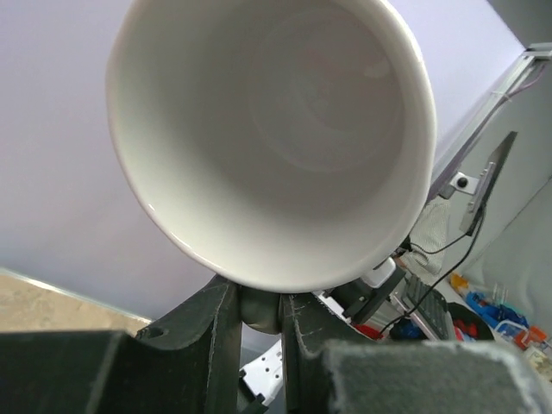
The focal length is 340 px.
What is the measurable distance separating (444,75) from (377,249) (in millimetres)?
718

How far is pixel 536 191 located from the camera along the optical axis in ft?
8.530

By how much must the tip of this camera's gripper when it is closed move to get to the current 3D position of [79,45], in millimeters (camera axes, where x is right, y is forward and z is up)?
(-327, 403, 297)

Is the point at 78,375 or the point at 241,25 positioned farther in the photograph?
the point at 241,25

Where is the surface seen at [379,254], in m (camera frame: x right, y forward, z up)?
(0.027, 0.091, -0.012)

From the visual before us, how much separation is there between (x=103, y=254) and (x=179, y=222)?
2.272 feet

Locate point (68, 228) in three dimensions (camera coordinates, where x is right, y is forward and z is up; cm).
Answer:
(-42.7, 66.9, -3.9)

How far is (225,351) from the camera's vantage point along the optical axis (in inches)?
3.19

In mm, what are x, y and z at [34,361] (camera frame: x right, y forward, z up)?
(-23, 31, -14)

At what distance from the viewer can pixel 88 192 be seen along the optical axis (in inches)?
25.52

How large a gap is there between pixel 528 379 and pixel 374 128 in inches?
3.88

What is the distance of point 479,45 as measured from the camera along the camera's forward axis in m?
0.665

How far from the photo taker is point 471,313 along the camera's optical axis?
220.3 cm

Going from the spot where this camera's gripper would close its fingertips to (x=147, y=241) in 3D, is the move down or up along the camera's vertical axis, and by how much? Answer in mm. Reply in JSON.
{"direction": "down", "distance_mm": 42}

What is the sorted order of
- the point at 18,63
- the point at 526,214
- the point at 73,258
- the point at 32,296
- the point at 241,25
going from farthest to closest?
1. the point at 526,214
2. the point at 73,258
3. the point at 32,296
4. the point at 18,63
5. the point at 241,25

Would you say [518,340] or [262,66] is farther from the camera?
[518,340]

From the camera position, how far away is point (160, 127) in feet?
0.372

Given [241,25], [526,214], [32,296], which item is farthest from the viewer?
[526,214]

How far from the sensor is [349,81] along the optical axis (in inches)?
4.77

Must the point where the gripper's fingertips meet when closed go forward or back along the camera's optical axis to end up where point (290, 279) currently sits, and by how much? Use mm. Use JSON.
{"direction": "back", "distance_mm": 45}

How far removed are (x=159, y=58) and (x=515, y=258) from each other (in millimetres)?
3032

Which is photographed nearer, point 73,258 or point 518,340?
point 73,258

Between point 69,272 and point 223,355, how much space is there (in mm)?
770

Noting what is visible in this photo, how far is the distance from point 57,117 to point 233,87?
60.3 centimetres

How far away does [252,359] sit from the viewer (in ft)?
2.717

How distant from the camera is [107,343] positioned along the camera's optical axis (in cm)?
3.2

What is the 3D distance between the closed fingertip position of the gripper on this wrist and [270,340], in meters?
0.809
